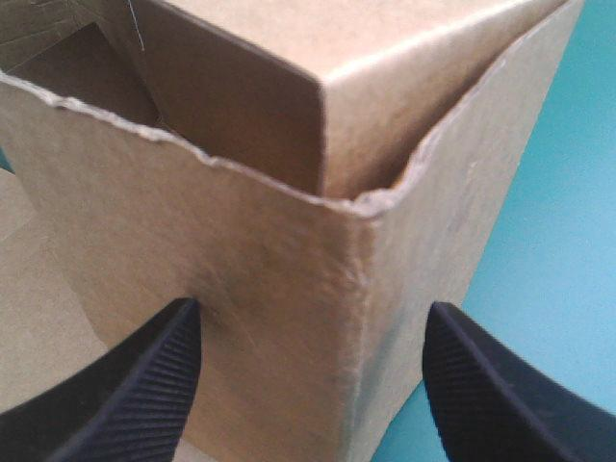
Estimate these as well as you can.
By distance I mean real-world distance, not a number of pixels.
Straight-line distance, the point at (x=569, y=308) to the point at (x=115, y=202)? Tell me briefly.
Around 23.1 cm, point to point.
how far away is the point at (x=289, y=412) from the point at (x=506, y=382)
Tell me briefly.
Approximately 7.1 cm.
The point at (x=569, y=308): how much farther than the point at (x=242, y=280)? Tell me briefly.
14.6 cm farther.
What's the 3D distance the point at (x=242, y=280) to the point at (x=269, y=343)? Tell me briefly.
Around 2.1 cm, point to point.
